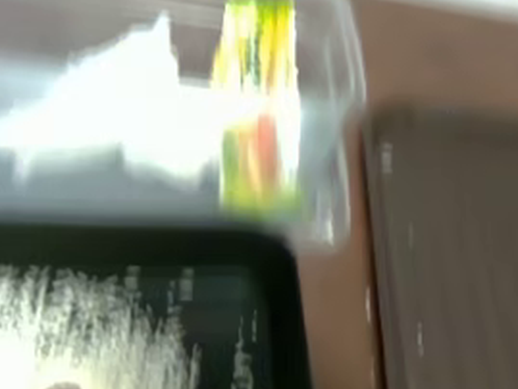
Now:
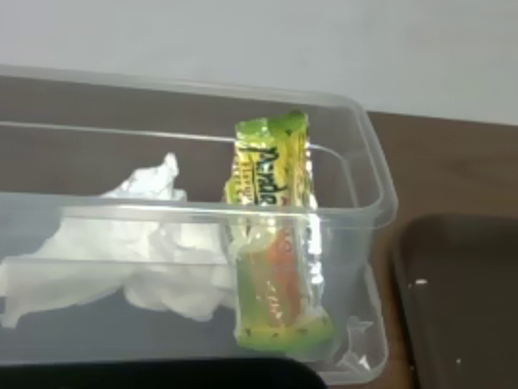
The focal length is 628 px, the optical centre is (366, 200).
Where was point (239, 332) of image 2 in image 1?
[221, 194]
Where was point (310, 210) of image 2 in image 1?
[291, 94]
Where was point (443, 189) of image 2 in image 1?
[419, 71]
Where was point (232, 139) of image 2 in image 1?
[222, 5]
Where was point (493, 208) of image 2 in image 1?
[464, 95]
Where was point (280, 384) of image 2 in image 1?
[255, 242]
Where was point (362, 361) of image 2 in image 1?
[328, 226]
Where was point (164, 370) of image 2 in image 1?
[157, 224]
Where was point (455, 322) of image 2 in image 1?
[413, 199]
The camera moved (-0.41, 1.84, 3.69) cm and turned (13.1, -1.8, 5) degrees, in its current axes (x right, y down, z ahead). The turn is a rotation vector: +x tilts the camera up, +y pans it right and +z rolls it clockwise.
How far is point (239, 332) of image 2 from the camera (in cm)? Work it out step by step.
In image 1: (221, 194)
Lens distortion: small
With the camera's turn undone = (221, 194) rotated by (-13.1, 1.8, -5) degrees = (245, 351)
Disparity in y = 351 - 332 = 19 px
Pixels from centre = 351 - 200 = 151 px
Depth = (focal length * move down - pixels from centre * move ahead) / disparity = (628 * 1.84 - 151 * 3.69) / 19 = (1155.52 - 557.19) / 19 = 598.33 / 19 = 31.5 cm
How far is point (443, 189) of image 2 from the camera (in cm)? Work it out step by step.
In image 1: (419, 71)
Lens distortion: small
With the camera's turn undone = (419, 71) rotated by (-13.1, 1.8, -5) degrees = (433, 211)
Disparity in y = 211 - 189 = 22 px
Pixels from centre = 211 - 200 = 11 px
Depth = (focal length * move down - pixels from centre * move ahead) / disparity = (628 * 1.84 - 11 * 3.69) / 22 = (1155.52 - 40.59) / 22 = 1114.93 / 22 = 50.7 cm
